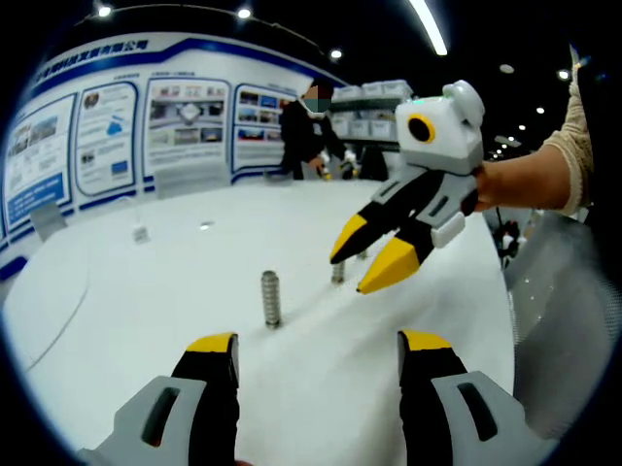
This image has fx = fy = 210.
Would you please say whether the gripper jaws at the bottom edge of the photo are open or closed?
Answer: Open
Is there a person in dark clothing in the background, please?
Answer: Yes, a person in dark clothing is standing behind the table.
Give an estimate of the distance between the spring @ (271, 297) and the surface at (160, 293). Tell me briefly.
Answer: Somewhere around 161mm.
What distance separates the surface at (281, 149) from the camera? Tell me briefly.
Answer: The camera is 2617mm from the surface at (281, 149).
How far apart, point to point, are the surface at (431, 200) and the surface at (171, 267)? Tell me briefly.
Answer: Roughly 342mm.
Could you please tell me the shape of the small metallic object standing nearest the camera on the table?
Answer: A thin, ridged cylinder
